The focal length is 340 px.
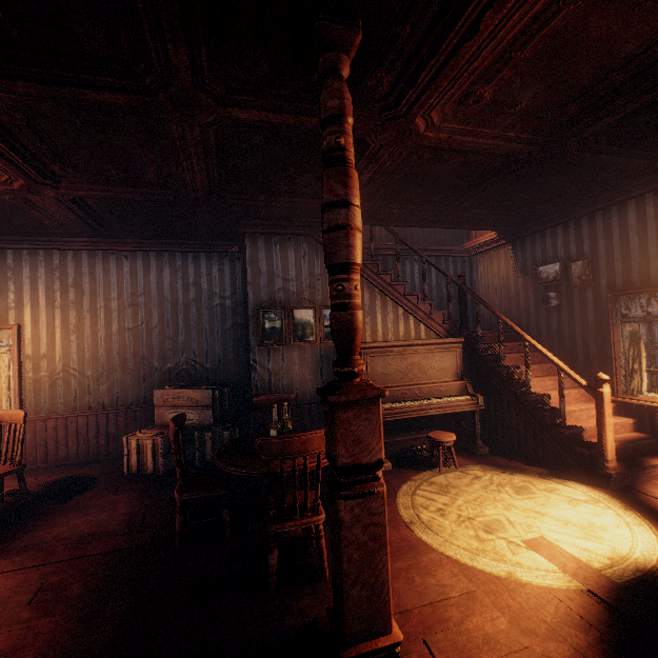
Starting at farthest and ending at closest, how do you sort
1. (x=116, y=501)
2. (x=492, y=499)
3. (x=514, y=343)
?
(x=514, y=343)
(x=116, y=501)
(x=492, y=499)

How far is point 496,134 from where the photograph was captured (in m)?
3.43

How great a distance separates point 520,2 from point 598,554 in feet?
13.6

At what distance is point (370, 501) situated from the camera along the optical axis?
1995 millimetres

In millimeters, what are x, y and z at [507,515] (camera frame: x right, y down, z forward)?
(1879, 1959, 3560)

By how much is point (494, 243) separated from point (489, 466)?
4799 mm

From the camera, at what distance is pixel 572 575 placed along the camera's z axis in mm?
2662

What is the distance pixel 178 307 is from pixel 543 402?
6.45 m

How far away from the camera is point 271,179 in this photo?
4.14 meters

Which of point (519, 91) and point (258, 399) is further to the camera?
point (258, 399)

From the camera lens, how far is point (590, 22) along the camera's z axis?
221cm

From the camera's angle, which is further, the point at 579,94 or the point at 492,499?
the point at 492,499

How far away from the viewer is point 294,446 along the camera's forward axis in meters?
2.65

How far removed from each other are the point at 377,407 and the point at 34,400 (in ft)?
21.5

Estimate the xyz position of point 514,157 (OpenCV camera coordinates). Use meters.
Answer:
(2.14, -1.99, 3.91)

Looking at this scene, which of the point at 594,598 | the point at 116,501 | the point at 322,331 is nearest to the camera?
the point at 594,598

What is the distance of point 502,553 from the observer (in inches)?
117

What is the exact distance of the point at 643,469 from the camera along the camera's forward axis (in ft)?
13.7

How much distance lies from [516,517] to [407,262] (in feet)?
18.1

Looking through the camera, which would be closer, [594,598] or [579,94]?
[594,598]

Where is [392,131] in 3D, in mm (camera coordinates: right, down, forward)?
(612, -1924, 3278)

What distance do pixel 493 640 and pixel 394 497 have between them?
1.95 metres

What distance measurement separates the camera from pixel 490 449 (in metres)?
5.59
